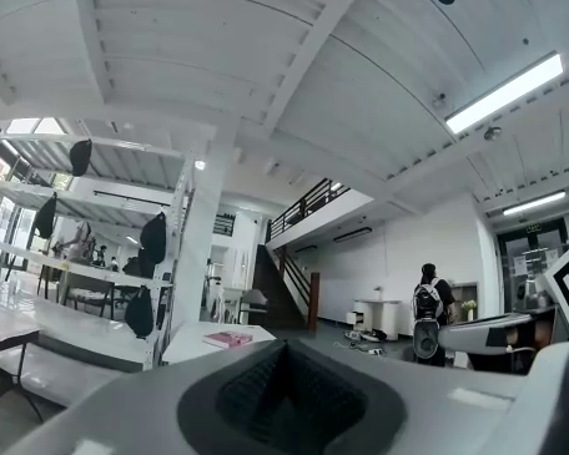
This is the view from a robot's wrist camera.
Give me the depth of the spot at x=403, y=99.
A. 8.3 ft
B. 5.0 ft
B.
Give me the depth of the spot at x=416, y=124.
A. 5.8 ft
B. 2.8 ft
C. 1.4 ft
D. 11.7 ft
A.
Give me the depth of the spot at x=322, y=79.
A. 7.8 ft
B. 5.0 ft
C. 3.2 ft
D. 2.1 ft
B.
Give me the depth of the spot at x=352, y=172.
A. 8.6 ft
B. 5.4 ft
A.
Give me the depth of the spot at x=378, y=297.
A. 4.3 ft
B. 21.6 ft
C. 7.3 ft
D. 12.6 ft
D.
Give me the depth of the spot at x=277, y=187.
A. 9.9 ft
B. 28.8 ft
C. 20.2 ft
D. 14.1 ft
B.
